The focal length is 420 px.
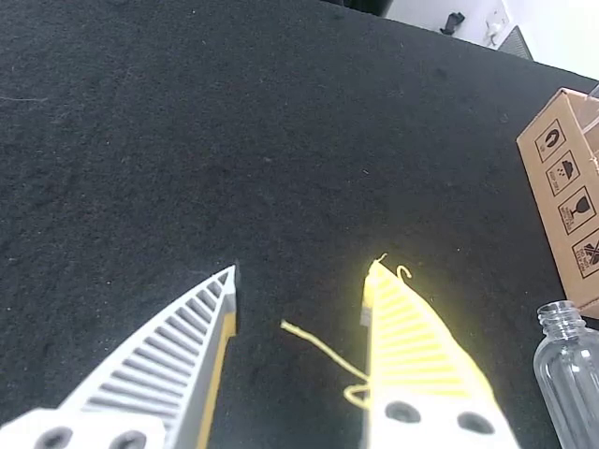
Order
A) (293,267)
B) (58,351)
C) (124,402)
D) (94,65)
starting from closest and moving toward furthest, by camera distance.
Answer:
(124,402) < (58,351) < (293,267) < (94,65)

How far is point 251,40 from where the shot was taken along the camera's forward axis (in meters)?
0.332

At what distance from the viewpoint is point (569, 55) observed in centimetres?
102.0

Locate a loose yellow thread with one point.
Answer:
[318, 345]

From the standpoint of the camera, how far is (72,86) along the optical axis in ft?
0.857

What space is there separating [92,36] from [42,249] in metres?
0.168

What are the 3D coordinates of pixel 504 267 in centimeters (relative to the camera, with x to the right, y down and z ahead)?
(12.9, 2.9, 25.5)

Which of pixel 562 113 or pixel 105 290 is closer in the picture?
pixel 105 290

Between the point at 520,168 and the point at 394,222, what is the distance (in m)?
0.125

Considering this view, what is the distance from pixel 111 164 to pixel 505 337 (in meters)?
0.231

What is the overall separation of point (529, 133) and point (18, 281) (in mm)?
338

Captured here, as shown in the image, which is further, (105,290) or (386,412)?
(105,290)

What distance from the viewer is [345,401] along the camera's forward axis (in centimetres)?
19.2

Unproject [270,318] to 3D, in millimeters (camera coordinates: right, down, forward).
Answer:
(-9, 48, 206)

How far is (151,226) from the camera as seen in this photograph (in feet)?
0.719

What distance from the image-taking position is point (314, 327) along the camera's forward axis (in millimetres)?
207

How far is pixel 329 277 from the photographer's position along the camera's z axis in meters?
0.225

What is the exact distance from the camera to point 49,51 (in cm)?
27.4
